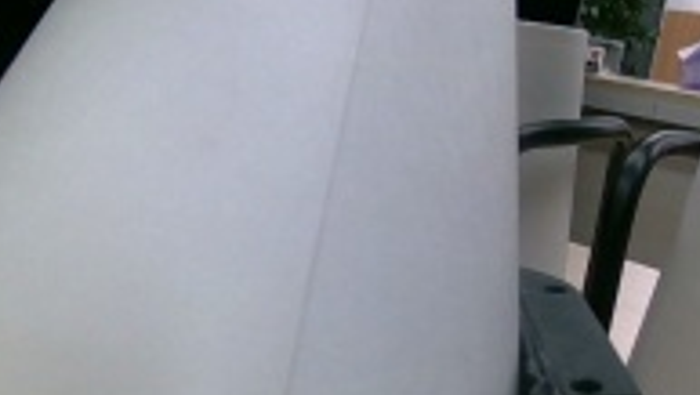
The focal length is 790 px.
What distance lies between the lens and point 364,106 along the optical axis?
81 mm

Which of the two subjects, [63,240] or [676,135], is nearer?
[63,240]

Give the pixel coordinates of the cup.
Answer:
(204,215)

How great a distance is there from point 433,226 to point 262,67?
2.3 centimetres

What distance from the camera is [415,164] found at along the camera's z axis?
3.23 inches

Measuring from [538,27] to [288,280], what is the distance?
0.500 feet

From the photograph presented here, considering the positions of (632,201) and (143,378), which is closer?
(143,378)

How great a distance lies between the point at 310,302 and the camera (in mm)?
69

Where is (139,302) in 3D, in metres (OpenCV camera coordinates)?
(-0.017, 0.009, 0.065)

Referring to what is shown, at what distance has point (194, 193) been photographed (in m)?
0.071

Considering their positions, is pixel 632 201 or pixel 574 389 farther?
pixel 632 201

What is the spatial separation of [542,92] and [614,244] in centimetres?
5.5

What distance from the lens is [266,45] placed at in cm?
8.0

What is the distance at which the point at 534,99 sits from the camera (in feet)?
0.675

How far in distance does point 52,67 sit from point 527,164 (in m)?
0.143

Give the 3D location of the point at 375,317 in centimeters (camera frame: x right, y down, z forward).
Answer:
(0.2, 1.1, 7.1)

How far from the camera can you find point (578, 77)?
0.212 metres

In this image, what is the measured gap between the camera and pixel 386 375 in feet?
0.228
